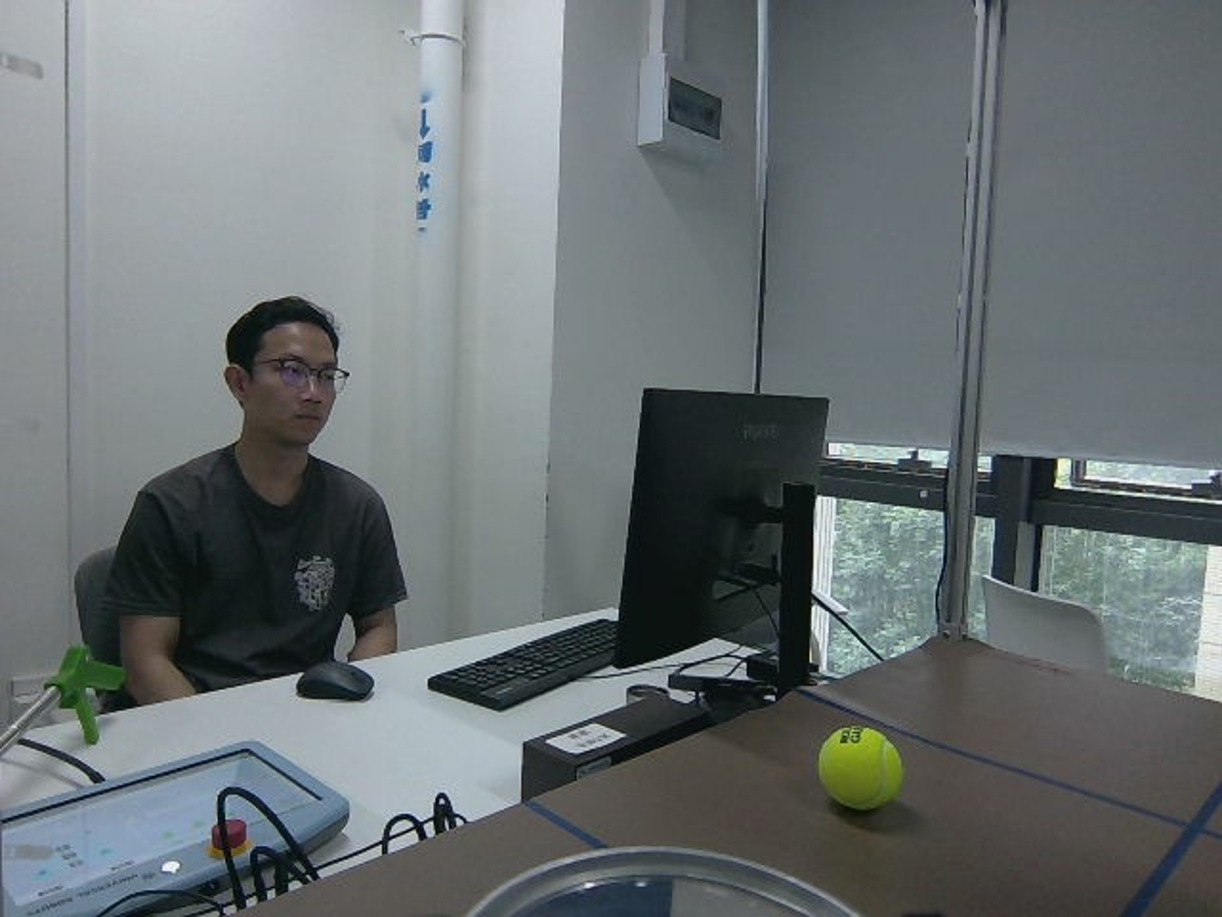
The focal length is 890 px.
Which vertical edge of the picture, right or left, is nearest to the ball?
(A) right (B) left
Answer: A
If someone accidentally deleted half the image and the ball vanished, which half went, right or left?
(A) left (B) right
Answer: B
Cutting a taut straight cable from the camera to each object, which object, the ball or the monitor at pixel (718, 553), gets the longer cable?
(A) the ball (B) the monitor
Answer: B
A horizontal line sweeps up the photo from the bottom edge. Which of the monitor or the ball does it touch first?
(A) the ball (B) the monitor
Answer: A
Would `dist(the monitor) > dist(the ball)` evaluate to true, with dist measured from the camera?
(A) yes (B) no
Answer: A
